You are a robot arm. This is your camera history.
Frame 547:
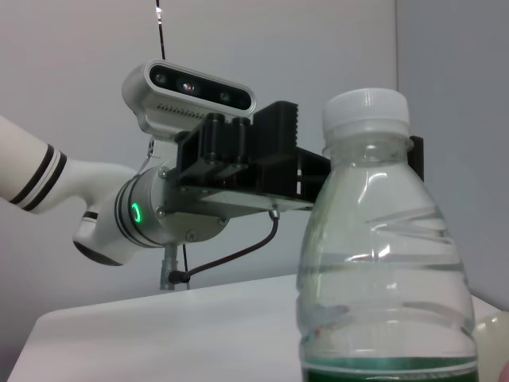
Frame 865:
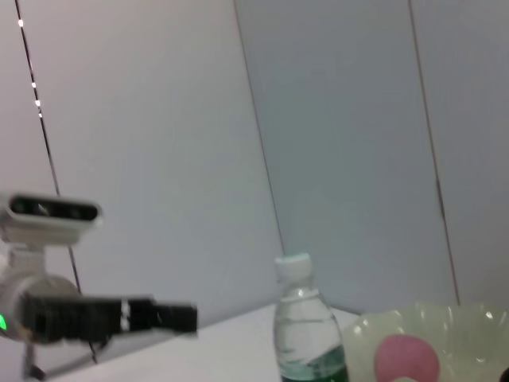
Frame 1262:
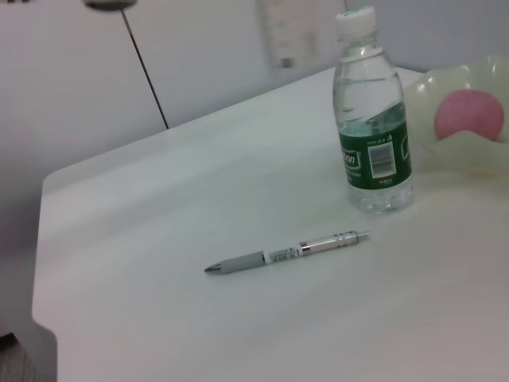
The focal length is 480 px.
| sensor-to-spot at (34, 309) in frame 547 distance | 73.0 cm |
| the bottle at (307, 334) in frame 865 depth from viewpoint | 39.9 cm |
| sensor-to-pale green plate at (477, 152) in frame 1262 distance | 42.6 cm |
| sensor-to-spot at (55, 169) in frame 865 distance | 77.7 cm |
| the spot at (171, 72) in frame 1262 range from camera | 82.8 cm |
